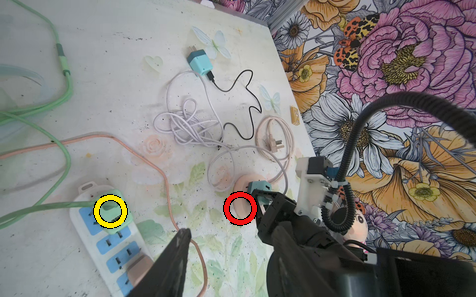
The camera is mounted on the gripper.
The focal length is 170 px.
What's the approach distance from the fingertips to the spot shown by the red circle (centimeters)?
21.1 cm
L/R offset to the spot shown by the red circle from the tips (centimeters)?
2.2 cm to the right
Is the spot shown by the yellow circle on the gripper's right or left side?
left
